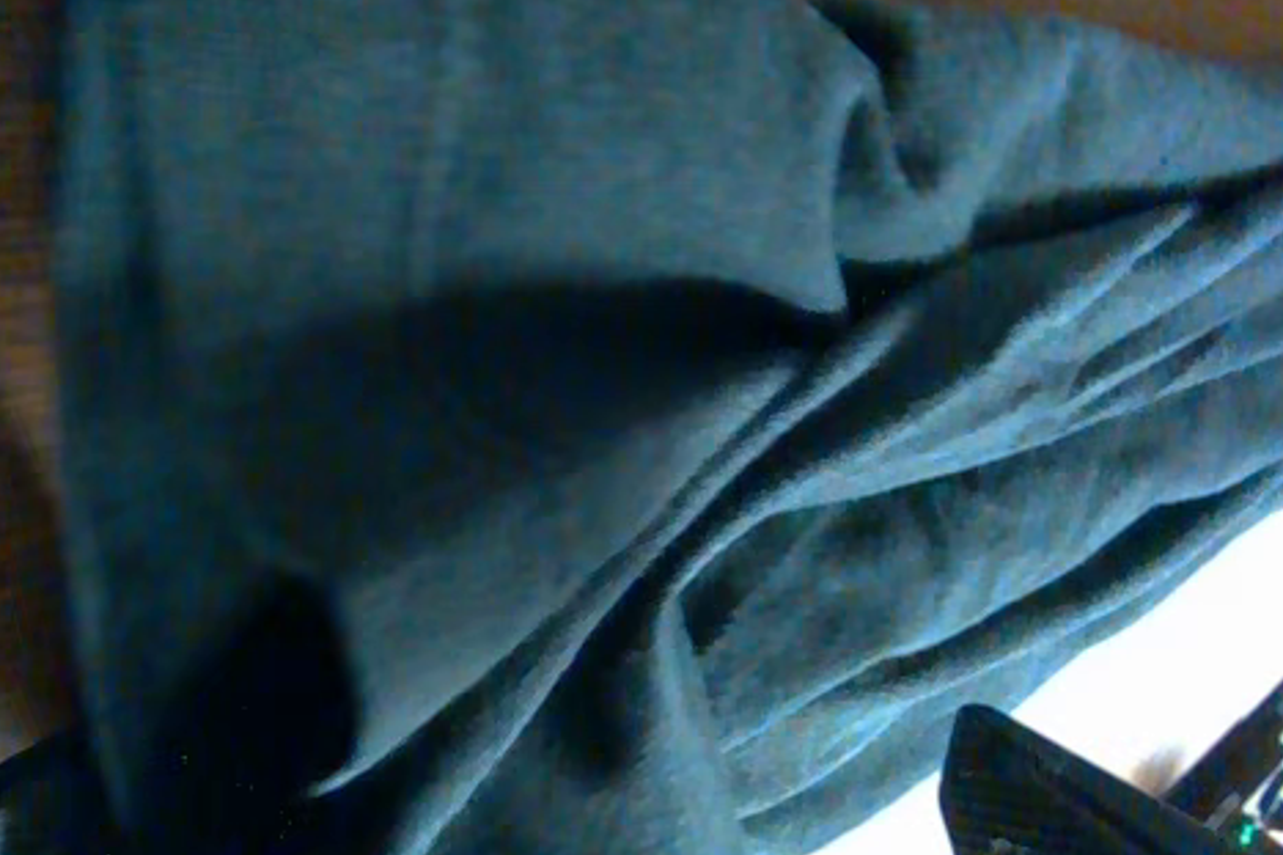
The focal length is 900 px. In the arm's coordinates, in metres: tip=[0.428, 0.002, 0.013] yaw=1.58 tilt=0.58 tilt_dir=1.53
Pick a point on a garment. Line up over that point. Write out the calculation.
Garment: at (482, 358)
Going straight down, the gripper lands at: (531, 757)
Offset right in the image ≈ 0.001 m
Offset up in the image ≈ 0.043 m
Image right, in the arm's axes = (cos(yaw), sin(yaw)) = (cos(1.58), sin(1.58)) = (-0.009, 1.000)
Image up, in the arm's axes = (-sin(yaw), cos(yaw)) = (-1.000, -0.009)
Move = offset right × image right + offset up × image up = 0.001 × (-0.009, 1.000) + 0.043 × (-1.000, -0.009) = (-0.043, 0.001) m
New position = tip + move = (0.428, 0.002) + (-0.043, 0.001) = (0.385, 0.003) m
Distance to move = √((-0.043)² + 0.001²) = 0.043 m
Already lined up (within 0.02 m)? 0.043 ≥ 0.02, so no
